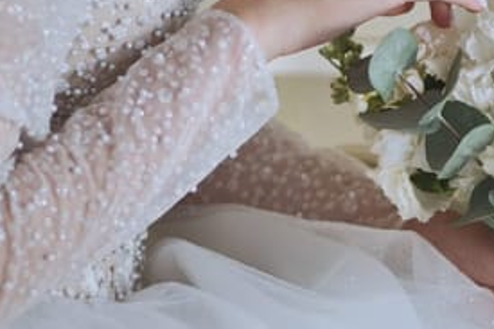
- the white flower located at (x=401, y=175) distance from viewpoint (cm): 145
